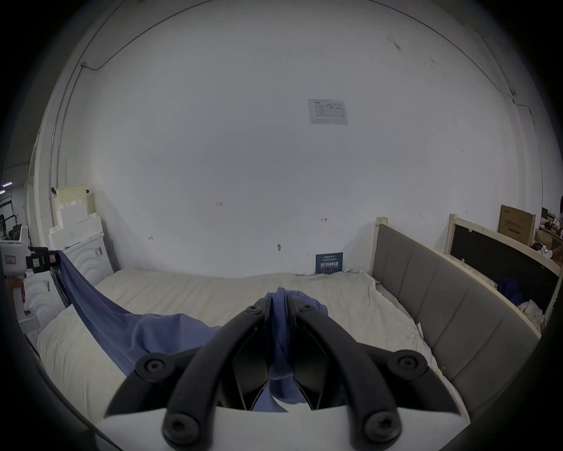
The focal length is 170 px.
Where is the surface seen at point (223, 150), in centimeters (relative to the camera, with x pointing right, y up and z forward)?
(-33.8, 43.3, 86.3)

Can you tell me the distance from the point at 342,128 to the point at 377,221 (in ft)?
1.906

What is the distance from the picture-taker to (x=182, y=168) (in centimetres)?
88.9

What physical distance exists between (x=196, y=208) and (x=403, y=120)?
1.470m

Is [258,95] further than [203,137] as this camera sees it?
No

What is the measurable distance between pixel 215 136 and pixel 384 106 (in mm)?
1074

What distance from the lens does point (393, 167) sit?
85.4 cm

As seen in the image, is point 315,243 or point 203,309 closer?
point 203,309

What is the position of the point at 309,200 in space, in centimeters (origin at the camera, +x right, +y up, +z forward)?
(15.6, 14.5, 92.7)

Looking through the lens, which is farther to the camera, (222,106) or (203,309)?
(222,106)

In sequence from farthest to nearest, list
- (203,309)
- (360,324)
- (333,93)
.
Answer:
(333,93) → (203,309) → (360,324)

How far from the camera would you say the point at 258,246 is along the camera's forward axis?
0.999m

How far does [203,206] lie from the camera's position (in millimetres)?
947

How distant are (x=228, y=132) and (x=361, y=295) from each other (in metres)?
1.129

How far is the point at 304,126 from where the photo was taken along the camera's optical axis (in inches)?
32.39

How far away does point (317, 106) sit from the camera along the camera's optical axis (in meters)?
0.786

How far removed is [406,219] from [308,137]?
83.7 centimetres

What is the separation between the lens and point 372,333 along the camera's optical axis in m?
0.477

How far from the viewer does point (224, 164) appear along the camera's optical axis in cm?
88.4

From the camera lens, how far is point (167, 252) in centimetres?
103.6

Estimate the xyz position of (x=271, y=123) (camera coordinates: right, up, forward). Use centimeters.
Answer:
(-5.9, 57.2, 82.1)

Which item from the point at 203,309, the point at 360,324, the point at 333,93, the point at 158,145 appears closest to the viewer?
the point at 360,324

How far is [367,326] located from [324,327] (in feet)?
2.113
